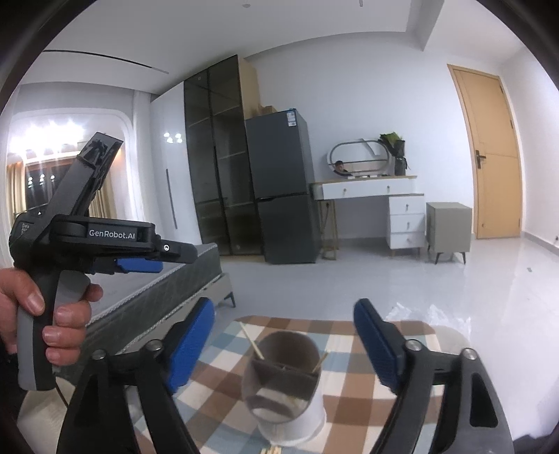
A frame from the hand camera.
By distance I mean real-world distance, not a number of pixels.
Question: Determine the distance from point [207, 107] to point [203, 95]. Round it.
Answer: The distance is about 18 cm.

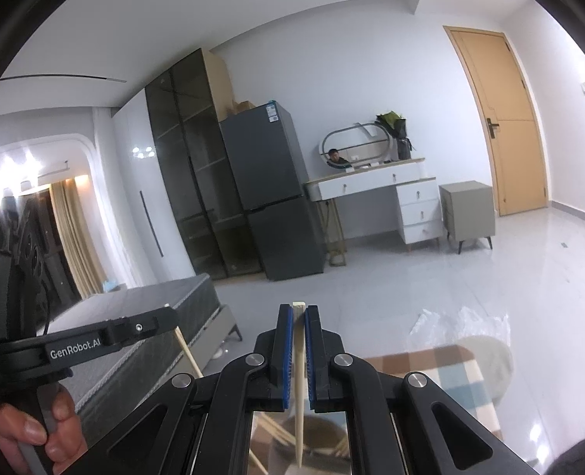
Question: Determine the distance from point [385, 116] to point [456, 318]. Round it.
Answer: The distance is about 162 cm.

